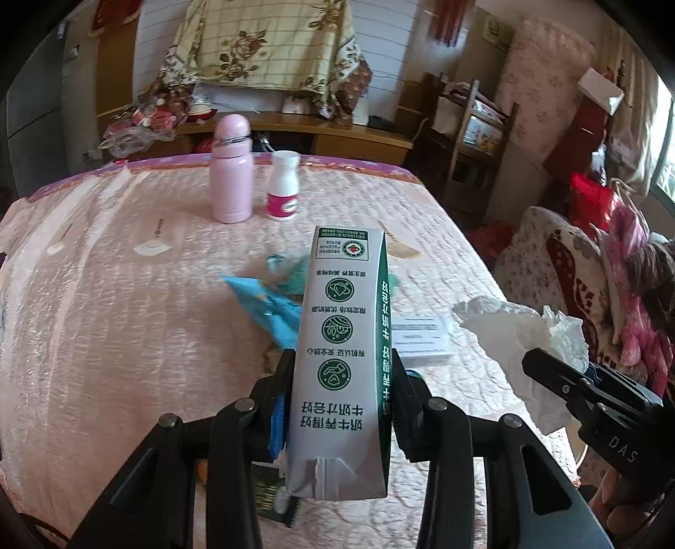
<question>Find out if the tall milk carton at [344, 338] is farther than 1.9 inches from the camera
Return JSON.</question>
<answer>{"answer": true}</answer>
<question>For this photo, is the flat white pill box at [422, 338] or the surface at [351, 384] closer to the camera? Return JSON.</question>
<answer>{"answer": "surface at [351, 384]"}</answer>
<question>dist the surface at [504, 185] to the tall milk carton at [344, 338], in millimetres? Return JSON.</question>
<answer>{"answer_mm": 1712}</answer>
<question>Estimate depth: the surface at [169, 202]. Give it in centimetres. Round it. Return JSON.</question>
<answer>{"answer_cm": 39}</answer>
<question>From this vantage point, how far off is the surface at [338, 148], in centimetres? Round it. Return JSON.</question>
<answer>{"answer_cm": 124}</answer>
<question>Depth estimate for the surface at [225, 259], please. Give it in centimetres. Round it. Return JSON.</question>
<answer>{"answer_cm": 32}</answer>
